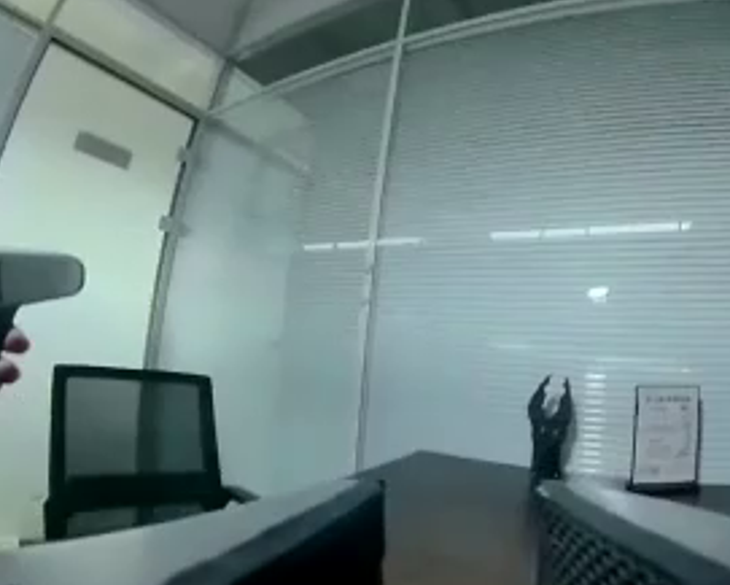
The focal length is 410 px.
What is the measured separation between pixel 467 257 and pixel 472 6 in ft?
3.402

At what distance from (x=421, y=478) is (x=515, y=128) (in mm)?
1024

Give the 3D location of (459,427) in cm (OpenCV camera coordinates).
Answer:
(25.4, 37.9, 108.5)

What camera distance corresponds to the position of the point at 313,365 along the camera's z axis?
142.3 centimetres

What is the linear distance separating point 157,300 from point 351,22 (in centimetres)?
168.1

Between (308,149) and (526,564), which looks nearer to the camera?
(526,564)

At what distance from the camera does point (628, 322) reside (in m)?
0.869

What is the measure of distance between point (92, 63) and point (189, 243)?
104.7cm

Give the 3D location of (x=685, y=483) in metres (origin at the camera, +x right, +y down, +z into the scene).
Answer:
(0.672, 0.429, 0.663)

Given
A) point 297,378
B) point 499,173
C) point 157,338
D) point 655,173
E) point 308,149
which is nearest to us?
point 655,173

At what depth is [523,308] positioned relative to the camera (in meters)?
1.034

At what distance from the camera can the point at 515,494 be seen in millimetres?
734

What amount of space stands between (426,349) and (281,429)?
0.657m

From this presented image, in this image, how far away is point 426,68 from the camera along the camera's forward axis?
1386mm

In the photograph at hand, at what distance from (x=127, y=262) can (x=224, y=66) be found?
4.193 ft

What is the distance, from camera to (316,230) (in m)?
1.532

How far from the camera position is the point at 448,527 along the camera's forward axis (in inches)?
23.27

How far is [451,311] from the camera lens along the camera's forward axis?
1159 millimetres

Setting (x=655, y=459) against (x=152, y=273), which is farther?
(x=152, y=273)

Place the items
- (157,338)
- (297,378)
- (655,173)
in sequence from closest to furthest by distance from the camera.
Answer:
(655,173) < (297,378) < (157,338)

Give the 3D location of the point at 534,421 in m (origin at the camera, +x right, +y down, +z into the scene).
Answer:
(0.382, 0.304, 0.860)

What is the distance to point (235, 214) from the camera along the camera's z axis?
1.866m
